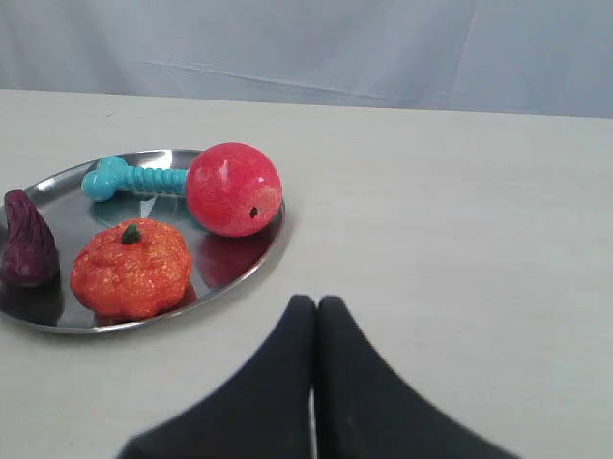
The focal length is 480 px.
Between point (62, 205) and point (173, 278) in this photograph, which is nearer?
point (173, 278)

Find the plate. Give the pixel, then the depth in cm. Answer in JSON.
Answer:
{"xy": [250, 266], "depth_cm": 39.4}

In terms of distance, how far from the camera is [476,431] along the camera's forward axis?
0.933 feet

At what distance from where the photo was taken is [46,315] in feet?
1.16

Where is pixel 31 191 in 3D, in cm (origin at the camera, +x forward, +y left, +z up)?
(46.7, 26.8, 3.7)

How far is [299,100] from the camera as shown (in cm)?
103.5

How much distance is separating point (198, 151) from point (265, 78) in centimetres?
53.5

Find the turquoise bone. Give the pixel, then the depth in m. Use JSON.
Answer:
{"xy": [133, 178], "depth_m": 0.473}

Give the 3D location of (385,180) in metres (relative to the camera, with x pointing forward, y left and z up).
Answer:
(0.508, -0.084, 0.053)

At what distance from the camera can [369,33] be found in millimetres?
932

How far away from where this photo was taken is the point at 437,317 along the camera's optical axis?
0.35m

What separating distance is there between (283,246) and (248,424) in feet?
1.17

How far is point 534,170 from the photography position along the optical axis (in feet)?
1.70

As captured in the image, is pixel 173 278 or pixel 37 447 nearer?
pixel 37 447

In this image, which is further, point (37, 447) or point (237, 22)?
point (237, 22)

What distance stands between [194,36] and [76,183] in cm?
58.5

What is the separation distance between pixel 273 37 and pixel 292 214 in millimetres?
626

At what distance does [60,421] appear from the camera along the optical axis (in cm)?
29.2

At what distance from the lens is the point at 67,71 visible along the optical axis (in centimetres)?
101.1
